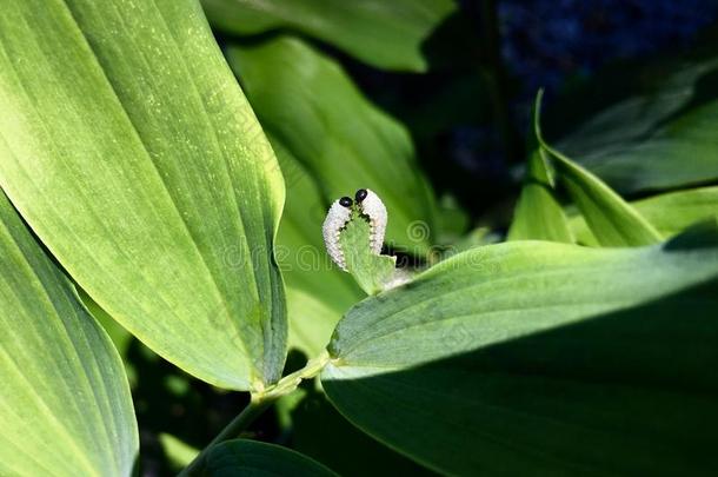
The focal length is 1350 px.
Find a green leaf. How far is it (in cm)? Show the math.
Pixel: (336, 133)
Opposite edges: (251, 46), (432, 227)
Apparent span = sqrt((432 - 251)**2 + (227 - 46)**2) = 256 px
True span ~ 6.0 cm
Distance from the camera = focal length * true span / apparent span = 1350 * 6.0 / 256 = 31.6 cm
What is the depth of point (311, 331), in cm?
26.4
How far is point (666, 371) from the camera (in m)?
0.169
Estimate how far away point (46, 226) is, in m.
0.203
